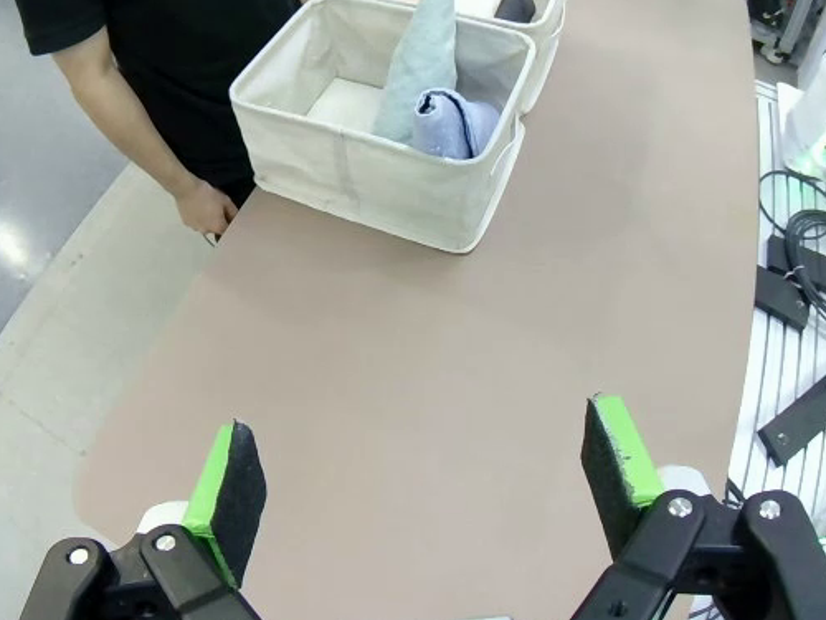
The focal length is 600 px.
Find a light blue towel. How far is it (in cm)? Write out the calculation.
Position in the image: (453, 128)
Edges: (440, 157), (463, 98)
Apparent size = sqrt((463 - 440)**2 + (157 - 98)**2) = 63 px
Actual size ~ 5.9 cm
Distance from the camera = focal length * actual size / apparent size = 600 * 5.9 / 63 = 56.2 cm
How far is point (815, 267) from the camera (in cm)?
71.8
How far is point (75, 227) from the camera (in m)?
1.84
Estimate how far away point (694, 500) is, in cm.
8.3
